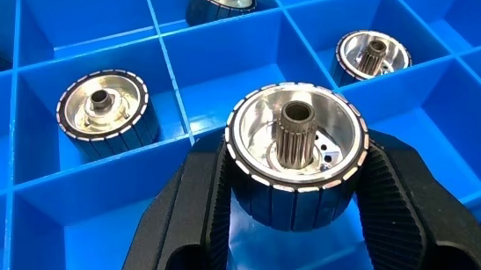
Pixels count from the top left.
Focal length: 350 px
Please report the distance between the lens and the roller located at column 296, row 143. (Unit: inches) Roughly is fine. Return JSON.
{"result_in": 3}
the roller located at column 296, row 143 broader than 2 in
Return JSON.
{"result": false}
